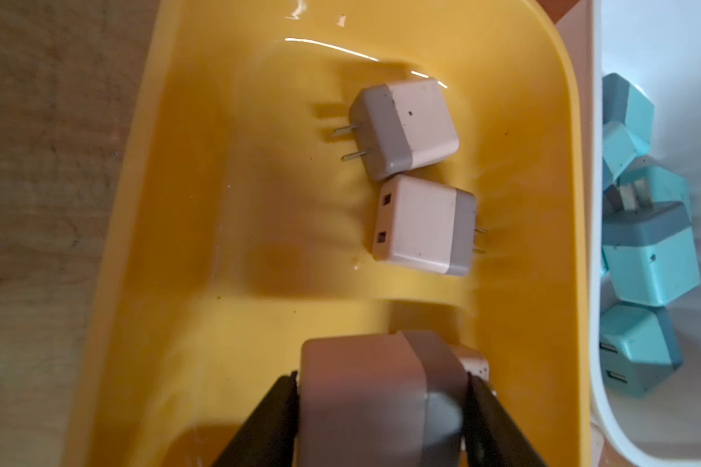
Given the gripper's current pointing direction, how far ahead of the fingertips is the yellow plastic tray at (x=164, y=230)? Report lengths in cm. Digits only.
2.5

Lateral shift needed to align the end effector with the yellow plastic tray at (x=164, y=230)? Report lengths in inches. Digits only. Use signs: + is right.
-2.6

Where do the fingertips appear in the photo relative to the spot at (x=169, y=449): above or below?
above

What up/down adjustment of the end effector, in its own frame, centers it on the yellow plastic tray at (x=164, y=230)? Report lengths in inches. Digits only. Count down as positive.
-1.5

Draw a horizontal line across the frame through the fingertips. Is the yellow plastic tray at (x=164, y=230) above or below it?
above

